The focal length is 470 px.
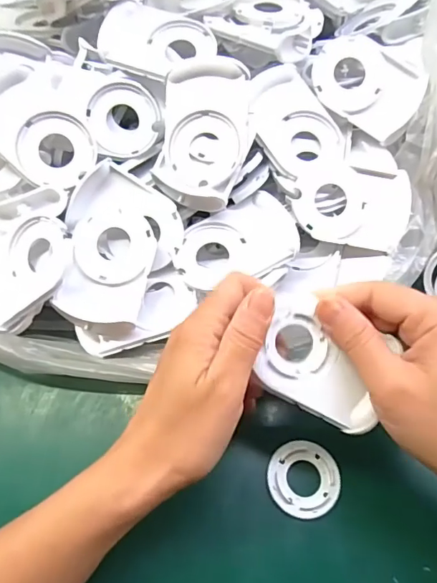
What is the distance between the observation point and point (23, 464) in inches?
11.73

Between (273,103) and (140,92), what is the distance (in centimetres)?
9.8

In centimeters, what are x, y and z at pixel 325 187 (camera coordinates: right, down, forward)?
(7.7, -7.5, 34.0)

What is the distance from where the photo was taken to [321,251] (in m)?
0.343

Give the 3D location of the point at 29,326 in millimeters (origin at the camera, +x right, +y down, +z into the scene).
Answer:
(-127, 24, 318)

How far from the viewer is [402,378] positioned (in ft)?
0.753

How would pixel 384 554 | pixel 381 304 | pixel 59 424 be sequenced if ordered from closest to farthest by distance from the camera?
pixel 381 304 < pixel 384 554 < pixel 59 424

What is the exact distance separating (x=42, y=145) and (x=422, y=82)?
0.276 meters

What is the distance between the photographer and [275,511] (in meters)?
0.288

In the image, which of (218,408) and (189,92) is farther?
(189,92)

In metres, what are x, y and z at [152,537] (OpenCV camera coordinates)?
(-0.037, 0.139, 0.269)

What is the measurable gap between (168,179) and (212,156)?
34 millimetres

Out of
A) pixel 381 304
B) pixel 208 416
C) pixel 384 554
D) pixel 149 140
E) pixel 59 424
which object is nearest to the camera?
pixel 208 416

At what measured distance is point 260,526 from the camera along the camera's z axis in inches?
11.20

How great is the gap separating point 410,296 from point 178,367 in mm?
125

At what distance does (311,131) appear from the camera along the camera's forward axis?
34.6cm

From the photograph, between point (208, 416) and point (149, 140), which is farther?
point (149, 140)

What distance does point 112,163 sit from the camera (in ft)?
1.083

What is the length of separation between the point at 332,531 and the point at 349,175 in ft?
0.766

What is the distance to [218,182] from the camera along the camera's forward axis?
32.2 cm

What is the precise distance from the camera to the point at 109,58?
35.0 centimetres

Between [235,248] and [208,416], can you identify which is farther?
[235,248]

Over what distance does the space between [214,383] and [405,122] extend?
0.244 meters
